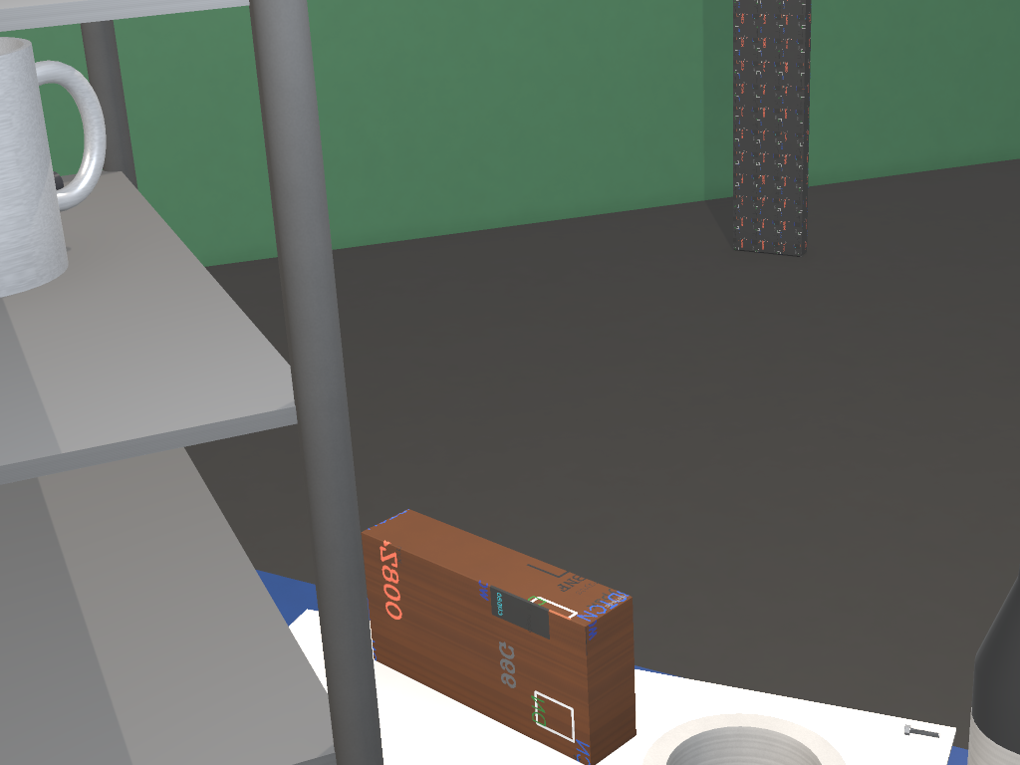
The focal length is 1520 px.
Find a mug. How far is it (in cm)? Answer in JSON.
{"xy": [31, 168], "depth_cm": 64.4}
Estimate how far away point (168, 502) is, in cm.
77.0
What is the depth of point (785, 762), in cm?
76.6
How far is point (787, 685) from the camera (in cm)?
200.1
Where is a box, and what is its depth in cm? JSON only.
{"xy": [503, 634], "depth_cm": 79.8}
